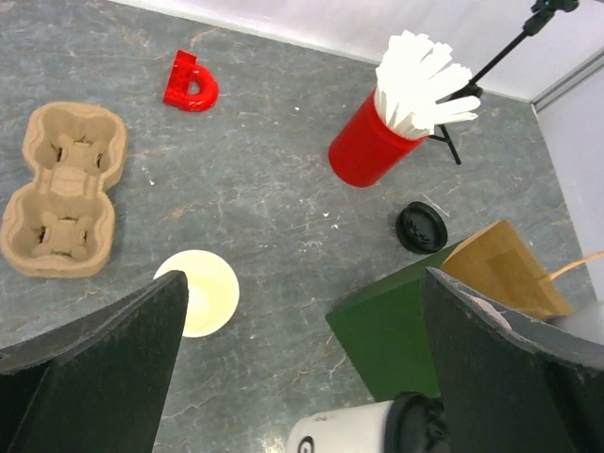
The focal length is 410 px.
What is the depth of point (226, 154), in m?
0.64
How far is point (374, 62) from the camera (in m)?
0.84
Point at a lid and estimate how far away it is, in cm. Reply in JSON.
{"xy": [422, 231], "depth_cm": 70.0}
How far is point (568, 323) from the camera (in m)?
0.20
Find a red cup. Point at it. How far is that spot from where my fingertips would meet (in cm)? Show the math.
Where the fingertips would meet: pixel (302, 278), depth ≈ 14.9 cm
Red cup: pixel (366, 150), depth ≈ 62.1 cm
Forward = object depth - fingertip depth = 62.1 - 14.9 = 47.2 cm
Right of the fingertips ≈ 9.2 cm
Down from the fingertips ≈ -13.6 cm
Straight-line distance = √(forward² + right² + down²) = √(47.2² + 9.2² + (-13.6)²) = 50.0 cm
